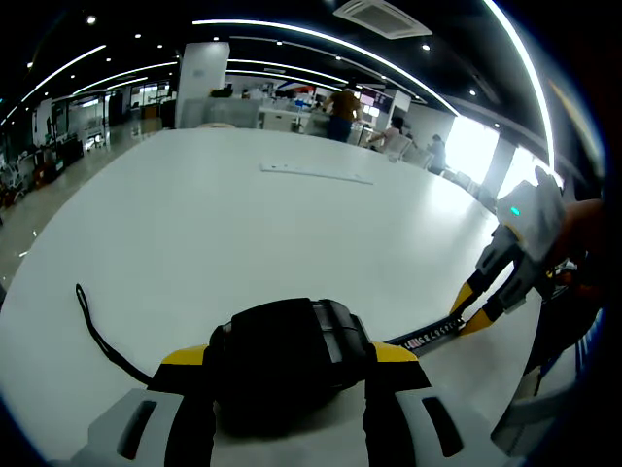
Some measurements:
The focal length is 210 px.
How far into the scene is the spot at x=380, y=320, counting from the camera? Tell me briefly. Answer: Roughly 0.6 feet.
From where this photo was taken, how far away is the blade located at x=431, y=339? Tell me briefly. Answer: 0.5 feet.
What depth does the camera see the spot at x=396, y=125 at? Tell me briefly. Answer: About 8.3 feet.
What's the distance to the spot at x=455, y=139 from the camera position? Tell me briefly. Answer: I'd estimate 12.5 feet.
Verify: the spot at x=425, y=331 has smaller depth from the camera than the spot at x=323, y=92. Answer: Yes.
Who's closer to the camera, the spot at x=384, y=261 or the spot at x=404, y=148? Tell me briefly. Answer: The spot at x=384, y=261 is in front.
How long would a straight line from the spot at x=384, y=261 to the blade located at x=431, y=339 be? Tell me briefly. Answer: Looks like 0.4 feet.
